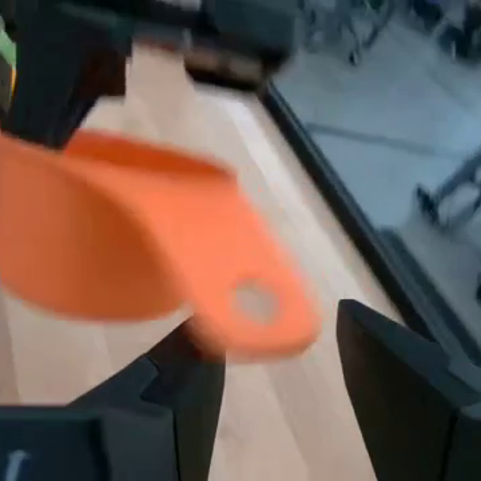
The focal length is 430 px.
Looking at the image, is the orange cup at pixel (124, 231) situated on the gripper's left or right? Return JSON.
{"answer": "left"}

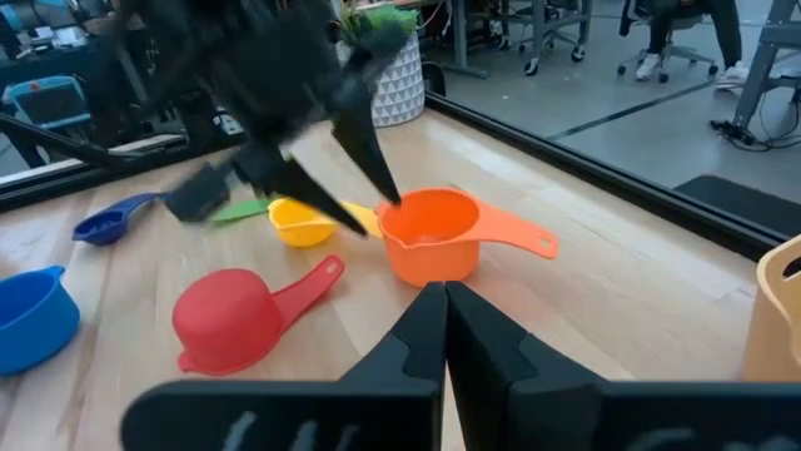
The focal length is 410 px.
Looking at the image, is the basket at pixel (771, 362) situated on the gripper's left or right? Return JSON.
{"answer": "right"}

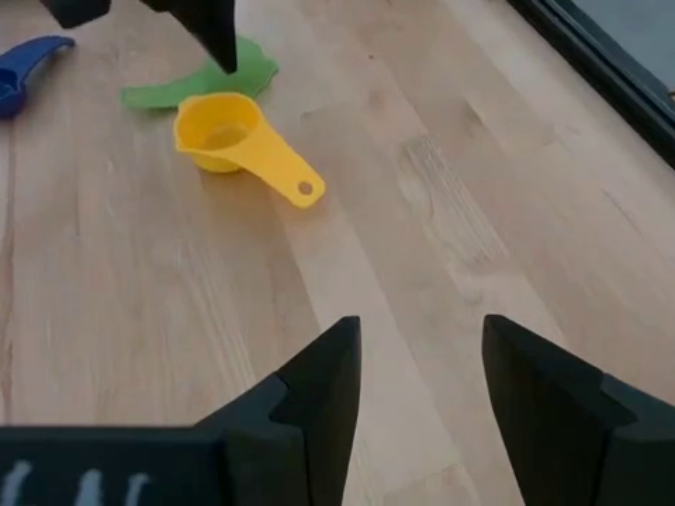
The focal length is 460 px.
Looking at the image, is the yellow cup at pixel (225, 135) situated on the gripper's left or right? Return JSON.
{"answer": "left"}

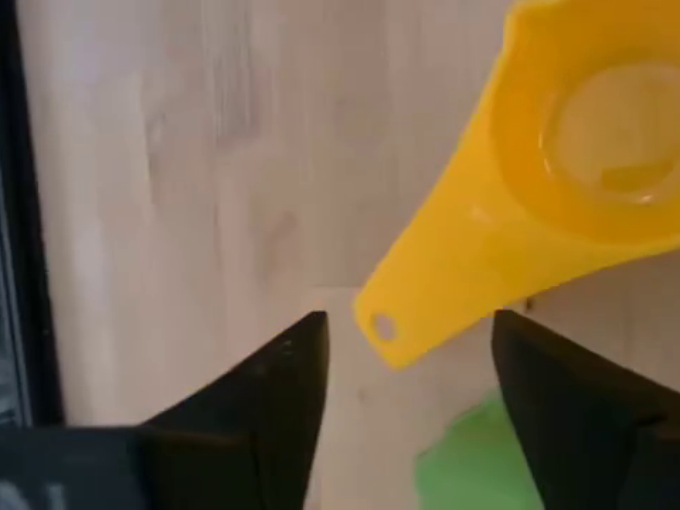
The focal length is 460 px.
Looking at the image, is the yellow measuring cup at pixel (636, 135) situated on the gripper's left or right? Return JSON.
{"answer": "right"}

